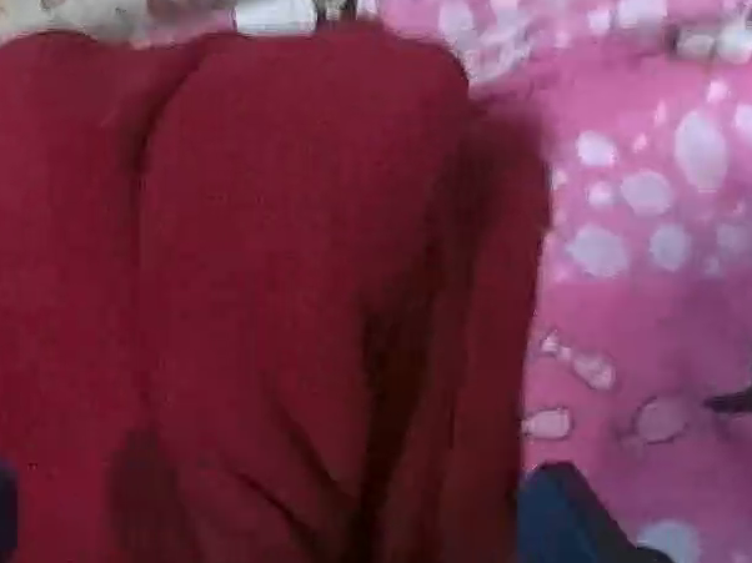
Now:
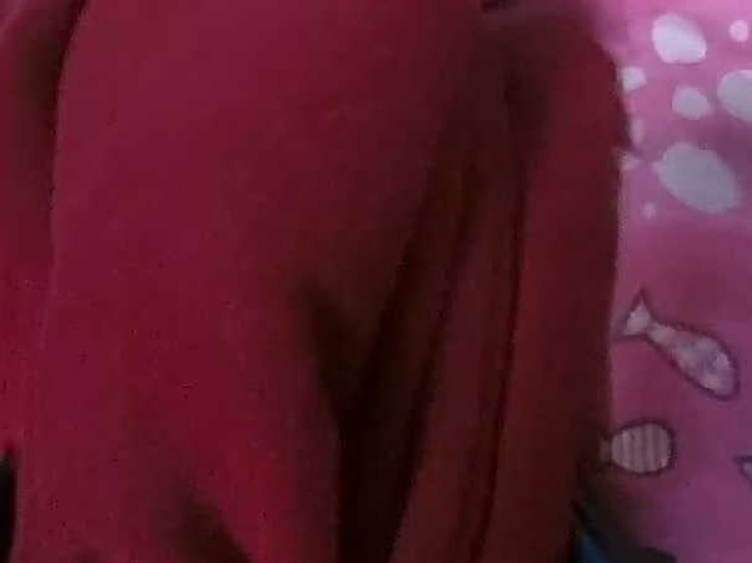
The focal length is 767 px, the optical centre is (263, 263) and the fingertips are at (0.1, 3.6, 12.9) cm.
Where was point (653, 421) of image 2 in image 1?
[559, 407]
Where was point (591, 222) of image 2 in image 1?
[521, 281]
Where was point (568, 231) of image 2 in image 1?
[505, 287]
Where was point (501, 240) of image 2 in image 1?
[457, 295]
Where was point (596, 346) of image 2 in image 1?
[521, 362]
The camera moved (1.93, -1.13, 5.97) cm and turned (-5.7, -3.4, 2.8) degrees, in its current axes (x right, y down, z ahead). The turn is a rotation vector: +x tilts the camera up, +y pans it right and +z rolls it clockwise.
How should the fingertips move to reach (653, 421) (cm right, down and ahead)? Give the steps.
Same point in image 1: (559, 407)
Lens distortion: large, but it has little effect on this depth
Corrected for the turn = (559, 407) rotated by (5.7, 3.4, -2.8) degrees = (613, 316)
Shift in y = 316 - 421 = -105 px
Pixels from centre = 316 - 263 = 53 px
Depth = (focal length × move down - pixels from centre × move ahead) / shift = (767 × (-1.13) - 53 × 5.97) / (-105) = (-866.71 - 316.41) / (-105) = -1183.12 / (-105) = 11.3 cm
Right of the camera ≈ 6.5 cm
Down from the camera ≈ 2.6 cm
Offset = (right, down, depth) - fingertips = (6.5, 2.6, 11.3) - (0.1, 3.6, 12.9) = (6.4, -1.0, -1.6) cm
Between the fingers? no
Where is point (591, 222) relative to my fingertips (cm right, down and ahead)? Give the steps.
Same point in image 1: (521, 281)
Lens distortion: large, but it has little effect on this depth
Corrected for the turn = (521, 281) rotated by (5.7, 3.4, -2.8) degrees = (572, 190)
Shift in y = 190 - 222 = -32 px
Pixels from centre = 190 - 263 = -73 px
Depth = (focal length × move down - pixels from centre × move ahead) / shift = (767 × (-1.13) - (-73) × 5.97) / (-32) = (-866.71 - (-435.81)) / (-32) = -430.9 / (-32) = 13.5 cm
Right of the camera ≈ 6.2 cm
Down from the camera ≈ -0.8 cm
Offset = (right, down, depth) - fingertips = (6.2, -0.8, 13.5) - (0.1, 3.6, 12.9) = (6.1, -4.4, 0.6) cm
Between the fingers? no
